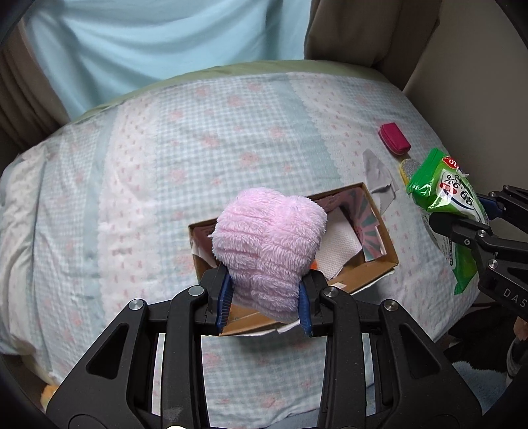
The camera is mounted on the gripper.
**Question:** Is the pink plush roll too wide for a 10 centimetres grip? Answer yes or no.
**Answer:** No.

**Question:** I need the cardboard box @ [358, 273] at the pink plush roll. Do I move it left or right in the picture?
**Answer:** Left.

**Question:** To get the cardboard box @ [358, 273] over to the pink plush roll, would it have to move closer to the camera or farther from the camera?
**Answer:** Closer.

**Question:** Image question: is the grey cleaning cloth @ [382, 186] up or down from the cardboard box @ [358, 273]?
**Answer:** Up.

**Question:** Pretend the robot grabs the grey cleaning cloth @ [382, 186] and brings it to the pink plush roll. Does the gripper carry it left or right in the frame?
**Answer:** Left.

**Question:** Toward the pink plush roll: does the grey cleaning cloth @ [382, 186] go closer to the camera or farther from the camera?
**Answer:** Closer.

